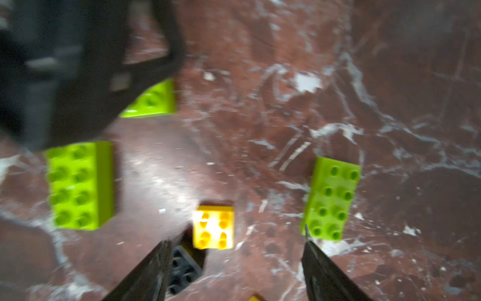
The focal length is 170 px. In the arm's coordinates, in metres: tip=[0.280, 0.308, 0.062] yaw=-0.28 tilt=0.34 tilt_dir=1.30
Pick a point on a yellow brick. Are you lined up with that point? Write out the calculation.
Yellow brick: at (213, 227)
Going straight down, the gripper lands at: (236, 204)
Gap right in the picture ≈ -0.020 m
Gap up in the picture ≈ -0.014 m
Picture right, in the arm's axes = (cos(yaw), sin(yaw)) = (cos(-0.28), sin(-0.28)) = (0.961, -0.276)
Picture up, in the arm's axes = (-sin(yaw), cos(yaw)) = (0.276, 0.961)
Move = gap right × picture right + gap up × picture up = -0.020 × (0.961, -0.276) + (-0.014) × (0.276, 0.961) = (-0.023, -0.008) m
Target = tip + move = (0.280, 0.308) + (-0.023, -0.008) = (0.257, 0.300) m
Distance to move = √((-0.023)² + (-0.008)²) = 0.024 m
Lined up (within 0.02 m)? 0.024 ≥ 0.02, so no
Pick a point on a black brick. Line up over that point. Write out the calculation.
Black brick: at (184, 271)
Going straight down, the gripper lands at: (236, 204)
Gap right in the picture ≈ -0.042 m
Gap up in the picture ≈ -0.044 m
Picture right, in the arm's axes = (cos(yaw), sin(yaw)) = (cos(-0.28), sin(-0.28)) = (0.961, -0.276)
Picture up, in the arm's axes = (-sin(yaw), cos(yaw)) = (0.276, 0.961)
Move = gap right × picture right + gap up × picture up = -0.042 × (0.961, -0.276) + (-0.044) × (0.276, 0.961) = (-0.053, -0.031) m
Target = tip + move = (0.280, 0.308) + (-0.053, -0.031) = (0.227, 0.277) m
Distance to move = √((-0.053)² + (-0.031)²) = 0.061 m
Lined up before the move (within 0.02 m)? 0.061 ≥ 0.02, so no
